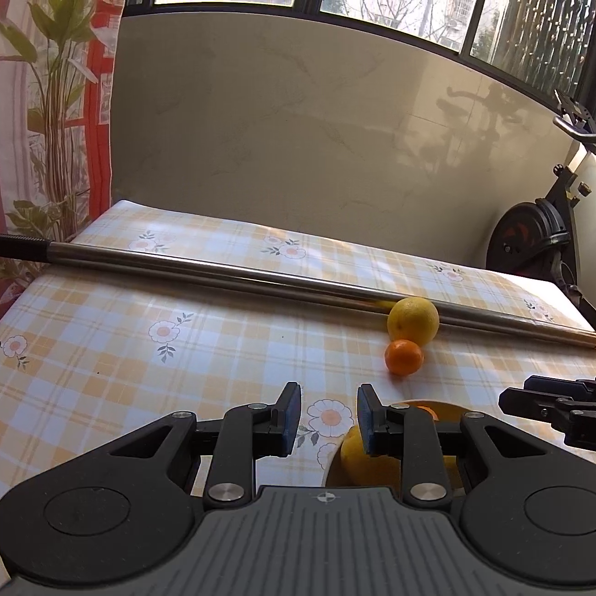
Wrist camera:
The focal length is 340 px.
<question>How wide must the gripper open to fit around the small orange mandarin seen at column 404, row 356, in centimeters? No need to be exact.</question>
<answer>4 centimeters.</answer>
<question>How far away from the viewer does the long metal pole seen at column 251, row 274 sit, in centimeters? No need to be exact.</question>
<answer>38 centimeters.</answer>
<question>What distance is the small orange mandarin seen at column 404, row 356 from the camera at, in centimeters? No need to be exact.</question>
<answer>32 centimeters.</answer>
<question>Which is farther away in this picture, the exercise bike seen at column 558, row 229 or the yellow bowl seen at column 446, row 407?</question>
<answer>The exercise bike.</answer>
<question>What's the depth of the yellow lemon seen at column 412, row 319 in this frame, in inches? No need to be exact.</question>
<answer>14 inches.</answer>
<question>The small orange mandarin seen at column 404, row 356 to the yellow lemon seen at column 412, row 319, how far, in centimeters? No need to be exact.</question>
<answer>4 centimeters.</answer>
